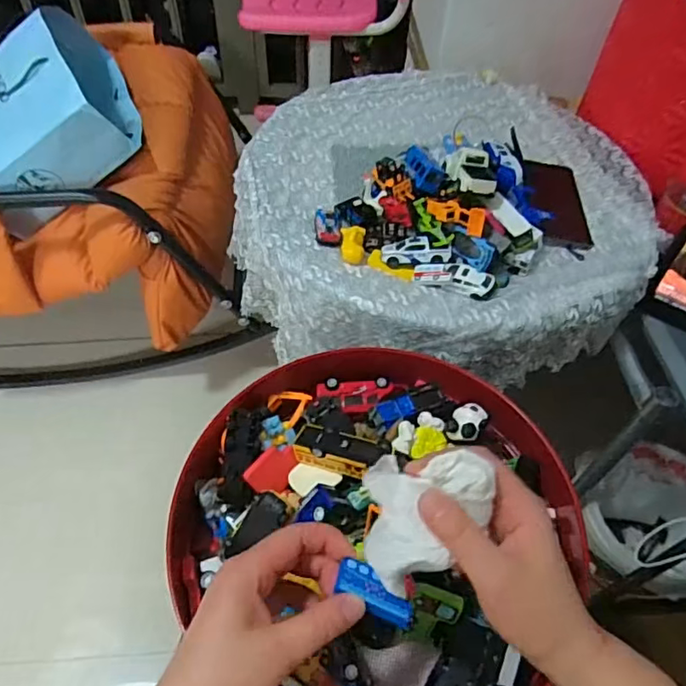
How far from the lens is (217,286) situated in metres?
1.064

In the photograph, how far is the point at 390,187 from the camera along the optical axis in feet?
2.235

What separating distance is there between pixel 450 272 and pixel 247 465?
12.98 inches

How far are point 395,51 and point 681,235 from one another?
37.18 inches

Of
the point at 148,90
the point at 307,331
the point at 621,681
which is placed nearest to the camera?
the point at 621,681

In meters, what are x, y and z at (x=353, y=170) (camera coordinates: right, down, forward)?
(0.016, -0.252, 0.800)

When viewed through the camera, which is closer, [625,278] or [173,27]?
[625,278]

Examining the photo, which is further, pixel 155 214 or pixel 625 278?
pixel 155 214

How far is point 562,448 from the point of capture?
1213 millimetres

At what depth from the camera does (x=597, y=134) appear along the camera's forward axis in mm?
878

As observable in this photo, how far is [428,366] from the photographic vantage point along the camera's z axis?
0.547 meters

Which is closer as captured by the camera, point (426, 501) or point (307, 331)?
point (426, 501)

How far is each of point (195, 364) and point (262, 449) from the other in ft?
2.825

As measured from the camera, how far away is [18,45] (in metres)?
0.887

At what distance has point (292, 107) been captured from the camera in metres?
0.883

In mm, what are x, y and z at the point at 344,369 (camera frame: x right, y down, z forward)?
(1, 27, 550)

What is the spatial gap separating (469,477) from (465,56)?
0.917 metres

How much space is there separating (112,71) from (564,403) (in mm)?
1173

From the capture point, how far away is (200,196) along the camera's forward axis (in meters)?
1.042

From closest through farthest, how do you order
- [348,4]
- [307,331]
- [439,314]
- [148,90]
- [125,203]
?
[439,314], [307,331], [125,203], [148,90], [348,4]

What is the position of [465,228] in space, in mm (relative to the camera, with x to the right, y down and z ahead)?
(145, -135, 645)

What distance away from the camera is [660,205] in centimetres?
80.2

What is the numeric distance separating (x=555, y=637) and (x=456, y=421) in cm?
20.8
